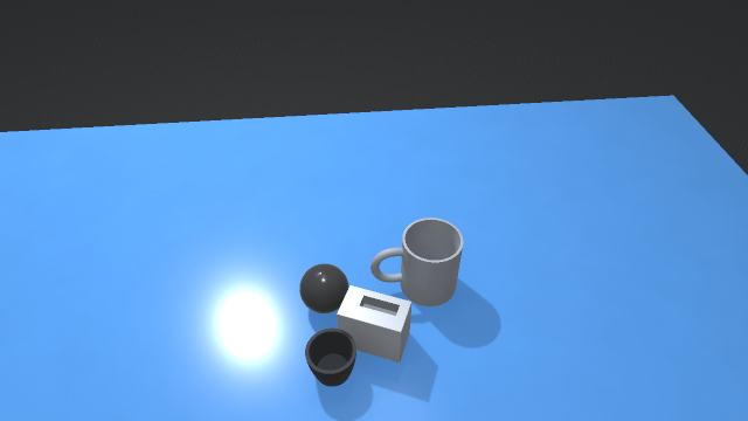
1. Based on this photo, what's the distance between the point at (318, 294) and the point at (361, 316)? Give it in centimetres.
~6.3 centimetres
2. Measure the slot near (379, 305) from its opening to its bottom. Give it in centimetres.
~1.4 centimetres
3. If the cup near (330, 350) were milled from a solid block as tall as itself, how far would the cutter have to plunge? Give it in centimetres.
~3.5 centimetres
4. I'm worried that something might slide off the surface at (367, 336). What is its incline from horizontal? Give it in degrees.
~90°
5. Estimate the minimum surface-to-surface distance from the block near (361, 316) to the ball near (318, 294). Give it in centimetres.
~0.8 centimetres
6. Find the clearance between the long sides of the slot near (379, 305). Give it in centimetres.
~1.4 centimetres
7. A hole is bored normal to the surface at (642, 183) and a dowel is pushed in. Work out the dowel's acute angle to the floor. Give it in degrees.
~90°
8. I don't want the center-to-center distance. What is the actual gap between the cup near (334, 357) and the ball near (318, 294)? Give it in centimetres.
~3.4 centimetres
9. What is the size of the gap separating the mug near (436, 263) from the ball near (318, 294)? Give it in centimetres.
~2.9 centimetres
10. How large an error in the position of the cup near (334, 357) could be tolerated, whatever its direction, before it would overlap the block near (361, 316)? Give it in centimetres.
~0.4 centimetres
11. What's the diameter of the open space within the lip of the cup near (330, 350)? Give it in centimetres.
~4.5 centimetres
